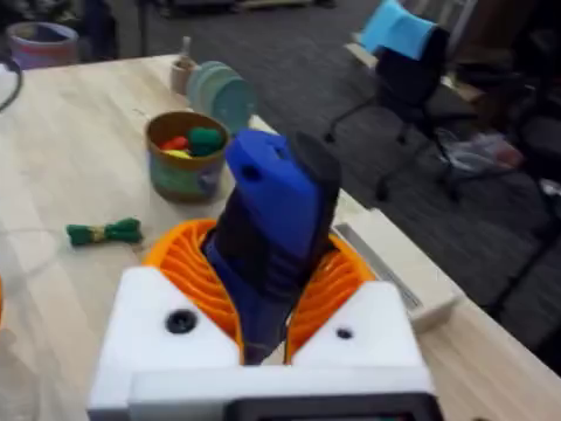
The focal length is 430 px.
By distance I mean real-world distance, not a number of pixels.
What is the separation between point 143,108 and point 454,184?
2.062 meters

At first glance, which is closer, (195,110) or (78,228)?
(78,228)

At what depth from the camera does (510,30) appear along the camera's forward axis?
3.269 m

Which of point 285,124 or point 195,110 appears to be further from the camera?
point 285,124

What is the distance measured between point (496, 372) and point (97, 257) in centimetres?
56.2

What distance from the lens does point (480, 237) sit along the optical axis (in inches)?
89.72

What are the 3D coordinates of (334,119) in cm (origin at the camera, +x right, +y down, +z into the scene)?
(35.5, -59.9, 283.2)

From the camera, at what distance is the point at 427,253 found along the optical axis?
6.850ft

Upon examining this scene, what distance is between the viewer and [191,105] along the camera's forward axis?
86.7 cm

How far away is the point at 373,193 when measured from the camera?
2.349m

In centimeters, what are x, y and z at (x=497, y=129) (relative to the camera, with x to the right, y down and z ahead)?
(143.5, -54.1, 290.8)

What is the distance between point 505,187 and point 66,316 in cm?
278.2

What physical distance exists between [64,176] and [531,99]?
2206 mm

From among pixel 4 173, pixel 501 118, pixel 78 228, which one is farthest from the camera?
pixel 501 118

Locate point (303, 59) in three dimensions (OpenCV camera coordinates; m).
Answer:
(0.193, -1.303, 3.669)

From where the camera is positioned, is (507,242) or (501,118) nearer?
(507,242)

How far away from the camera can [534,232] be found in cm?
242.8

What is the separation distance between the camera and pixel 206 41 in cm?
352.1

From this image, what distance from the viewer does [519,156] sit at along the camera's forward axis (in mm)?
2816

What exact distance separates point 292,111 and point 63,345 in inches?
101.82

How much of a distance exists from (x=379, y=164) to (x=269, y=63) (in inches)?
55.54

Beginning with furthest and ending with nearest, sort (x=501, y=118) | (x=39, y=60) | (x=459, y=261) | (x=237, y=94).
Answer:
(x=501, y=118), (x=459, y=261), (x=39, y=60), (x=237, y=94)

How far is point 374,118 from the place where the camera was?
304.5 cm
